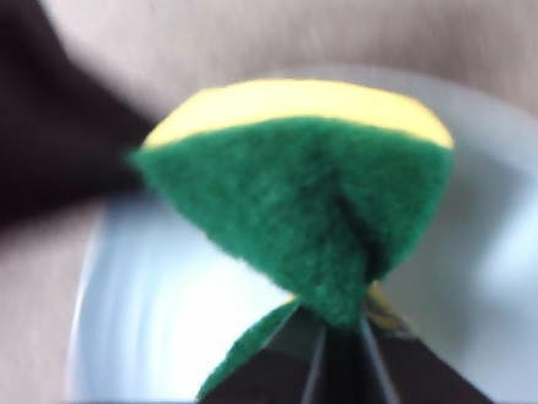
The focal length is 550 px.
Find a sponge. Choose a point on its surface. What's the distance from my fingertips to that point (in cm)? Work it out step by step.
Where the fingertips would meet: pixel (342, 298), depth ≈ 13.4 cm
Sponge: pixel (315, 178), depth ≈ 10.9 cm
Ahead = object depth − fingertip depth = 10.9 − 13.4 = -2.5 cm
Right of the fingertips ≈ -0.5 cm
Down from the fingertips ≈ -2.9 cm
Straight-line distance = √(ahead² + right² + down²) = √((-2.5)² + (-0.5)² + (-2.9)²) = 3.9 cm
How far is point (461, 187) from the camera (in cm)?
26.0
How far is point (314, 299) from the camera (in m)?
0.110
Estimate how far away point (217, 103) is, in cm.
12.2
